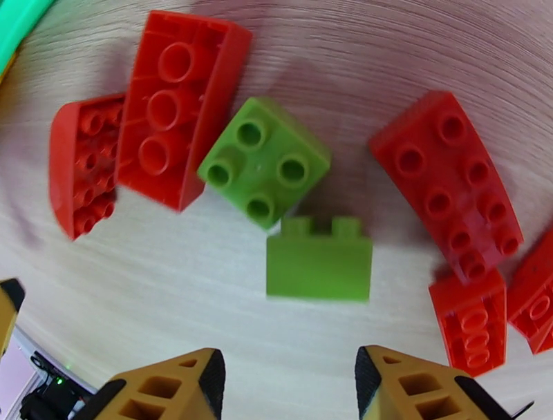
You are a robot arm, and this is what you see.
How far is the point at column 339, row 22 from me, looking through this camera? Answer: 7.9 centimetres
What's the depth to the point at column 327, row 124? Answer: 9.6 centimetres
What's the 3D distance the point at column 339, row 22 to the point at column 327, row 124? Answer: 3.7 centimetres
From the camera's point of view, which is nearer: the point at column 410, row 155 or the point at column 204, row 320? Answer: the point at column 410, row 155
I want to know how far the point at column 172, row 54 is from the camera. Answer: 7.4 centimetres
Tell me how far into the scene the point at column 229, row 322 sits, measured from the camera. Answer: 14.7 centimetres
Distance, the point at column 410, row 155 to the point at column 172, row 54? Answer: 7.8 centimetres
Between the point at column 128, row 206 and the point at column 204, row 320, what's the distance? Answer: 7.4 centimetres
